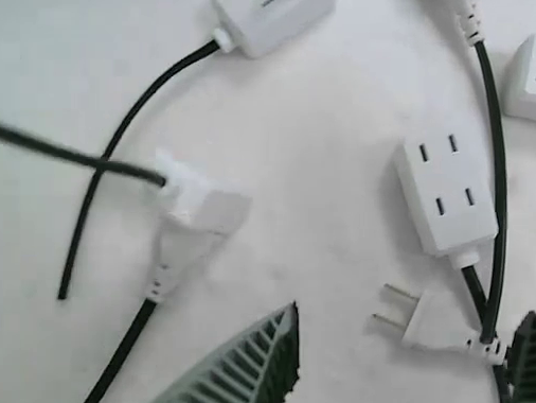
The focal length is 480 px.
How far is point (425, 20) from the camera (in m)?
0.181
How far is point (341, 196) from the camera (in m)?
0.181
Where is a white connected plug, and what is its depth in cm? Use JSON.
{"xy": [217, 213], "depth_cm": 16.9}
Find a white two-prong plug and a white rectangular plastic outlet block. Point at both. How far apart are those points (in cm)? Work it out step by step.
White two-prong plug: pixel (432, 330), depth ≈ 18.2 cm
White rectangular plastic outlet block: pixel (446, 191), depth ≈ 17.3 cm
Difference in the image plane ≈ 5.2 cm
Depth difference = 18.2 - 17.3 = 0.9 cm
Distance = √(difference in the image plane² + depth difference²) = √(5.2² + 0.9²) = 5.3 cm
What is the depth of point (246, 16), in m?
0.180
